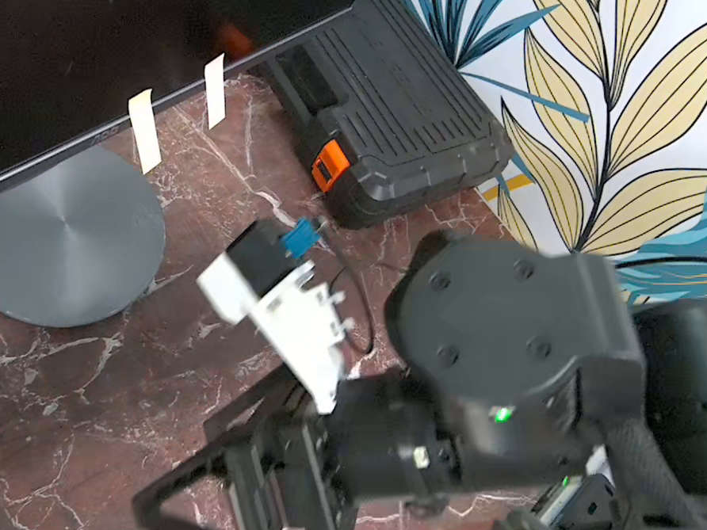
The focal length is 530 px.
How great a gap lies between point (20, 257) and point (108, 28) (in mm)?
267

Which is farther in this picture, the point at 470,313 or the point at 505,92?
the point at 505,92

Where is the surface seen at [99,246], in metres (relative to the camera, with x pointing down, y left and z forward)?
(-0.016, 0.246, 0.476)

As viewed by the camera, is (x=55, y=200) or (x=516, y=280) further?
(x=55, y=200)

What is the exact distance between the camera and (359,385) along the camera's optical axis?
0.275 m

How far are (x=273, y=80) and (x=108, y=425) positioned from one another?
429 millimetres

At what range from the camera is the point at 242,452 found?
0.228 m

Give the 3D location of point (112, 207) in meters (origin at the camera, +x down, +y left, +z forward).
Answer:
(-0.054, 0.243, 0.498)

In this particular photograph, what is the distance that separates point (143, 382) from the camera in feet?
1.498

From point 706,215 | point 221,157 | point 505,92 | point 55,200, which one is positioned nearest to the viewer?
point 55,200

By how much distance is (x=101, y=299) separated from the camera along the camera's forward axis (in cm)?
45.7

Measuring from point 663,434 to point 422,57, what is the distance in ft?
2.021

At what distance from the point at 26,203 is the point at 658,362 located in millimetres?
480

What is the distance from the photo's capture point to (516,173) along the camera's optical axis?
838 millimetres

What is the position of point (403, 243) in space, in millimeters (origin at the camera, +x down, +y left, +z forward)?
(-26, -55, 693)

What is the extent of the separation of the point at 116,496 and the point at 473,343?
1.144ft

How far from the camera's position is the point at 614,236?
2.580 feet

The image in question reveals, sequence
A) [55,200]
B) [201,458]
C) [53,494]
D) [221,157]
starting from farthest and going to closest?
[221,157], [55,200], [53,494], [201,458]

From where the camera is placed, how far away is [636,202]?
751 mm

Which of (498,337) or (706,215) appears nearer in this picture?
(498,337)

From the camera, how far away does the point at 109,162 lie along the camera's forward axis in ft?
1.693

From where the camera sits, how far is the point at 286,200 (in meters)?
0.633

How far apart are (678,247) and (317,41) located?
1.620 ft
